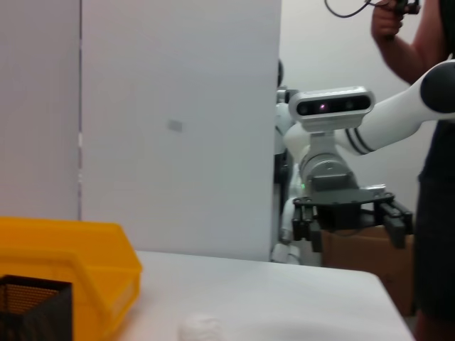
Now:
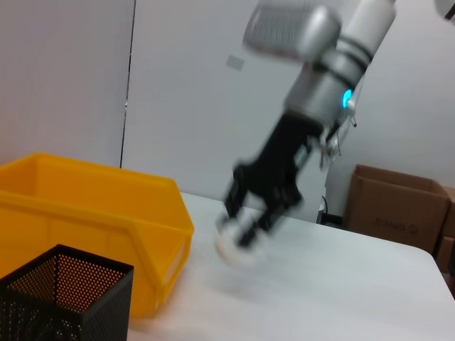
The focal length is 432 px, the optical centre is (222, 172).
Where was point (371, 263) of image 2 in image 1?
[317, 287]
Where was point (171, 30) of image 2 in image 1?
[115, 105]
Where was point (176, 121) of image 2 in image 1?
[128, 185]
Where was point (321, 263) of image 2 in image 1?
[270, 291]
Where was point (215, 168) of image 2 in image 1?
[169, 223]
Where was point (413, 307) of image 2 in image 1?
[354, 315]
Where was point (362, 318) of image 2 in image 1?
[305, 329]
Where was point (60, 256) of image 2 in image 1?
[8, 285]
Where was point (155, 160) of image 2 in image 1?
hidden
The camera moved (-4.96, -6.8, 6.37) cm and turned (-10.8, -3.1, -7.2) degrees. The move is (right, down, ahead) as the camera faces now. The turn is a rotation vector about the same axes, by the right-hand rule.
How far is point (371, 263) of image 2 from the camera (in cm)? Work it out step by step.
Same point in image 1: (317, 287)
Lens distortion: small
Corrected for the turn = (317, 287) rotated by (10.8, 3.1, 7.2) degrees = (328, 216)
Disparity in y = 216 − 263 = -47 px
Pixels from centre = 216 − 172 = 44 px
Depth = (focal length × move down − pixels from centre × move ahead) / disparity = (432 × (-6.8) − 44 × 6.37) / (-47) = (-2937.6 − 280.28) / (-47) = -3217.88 / (-47) = 68.5 cm
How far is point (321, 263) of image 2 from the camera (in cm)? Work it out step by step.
Same point in image 1: (270, 291)
Lens distortion: small
Corrected for the turn = (270, 291) rotated by (10.8, 3.1, 7.2) degrees = (282, 214)
Disparity in y = 214 − 263 = -49 px
Pixels from centre = 214 − 172 = 42 px
Depth = (focal length × move down − pixels from centre × move ahead) / disparity = (432 × (-6.8) − 42 × 6.37) / (-49) = (-2937.6 − 267.54) / (-49) = -3205.14 / (-49) = 65.4 cm
